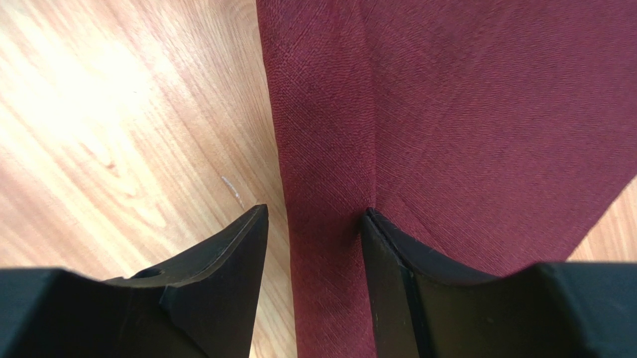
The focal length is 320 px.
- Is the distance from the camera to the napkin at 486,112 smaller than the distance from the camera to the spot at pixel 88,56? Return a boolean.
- False
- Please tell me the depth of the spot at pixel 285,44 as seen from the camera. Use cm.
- 13.7cm.
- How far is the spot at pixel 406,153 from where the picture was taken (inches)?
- 6.8in.
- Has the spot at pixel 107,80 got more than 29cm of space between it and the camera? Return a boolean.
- False
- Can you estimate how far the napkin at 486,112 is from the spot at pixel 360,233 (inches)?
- 3.9in.
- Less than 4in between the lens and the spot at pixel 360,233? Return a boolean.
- False
